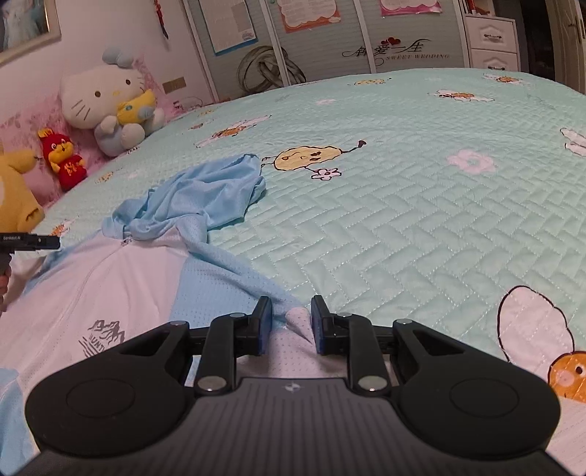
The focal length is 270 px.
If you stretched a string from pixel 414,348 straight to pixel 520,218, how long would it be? approximately 16.3 centimeters
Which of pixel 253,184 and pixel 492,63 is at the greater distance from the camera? pixel 492,63
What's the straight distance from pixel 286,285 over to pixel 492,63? approximately 197.2 centimeters
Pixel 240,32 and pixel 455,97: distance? approximately 192.9 centimeters
